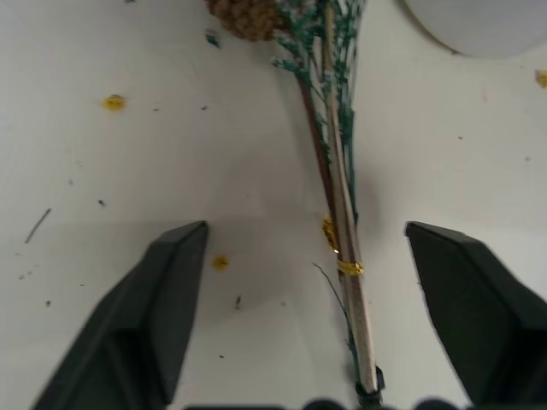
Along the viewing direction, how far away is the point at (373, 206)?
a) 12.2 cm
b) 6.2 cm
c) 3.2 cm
a)
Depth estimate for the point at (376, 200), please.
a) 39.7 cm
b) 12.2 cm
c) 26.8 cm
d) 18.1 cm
b)
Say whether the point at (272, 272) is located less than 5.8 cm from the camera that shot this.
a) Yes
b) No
b)
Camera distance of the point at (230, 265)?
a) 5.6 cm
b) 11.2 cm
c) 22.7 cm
b)
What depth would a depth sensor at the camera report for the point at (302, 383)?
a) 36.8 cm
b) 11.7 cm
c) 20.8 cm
b)
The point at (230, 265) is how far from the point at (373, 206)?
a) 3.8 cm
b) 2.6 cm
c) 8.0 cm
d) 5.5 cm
d)
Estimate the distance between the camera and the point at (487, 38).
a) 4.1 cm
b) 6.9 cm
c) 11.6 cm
c)
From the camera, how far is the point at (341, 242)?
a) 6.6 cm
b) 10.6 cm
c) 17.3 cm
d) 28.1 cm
b)
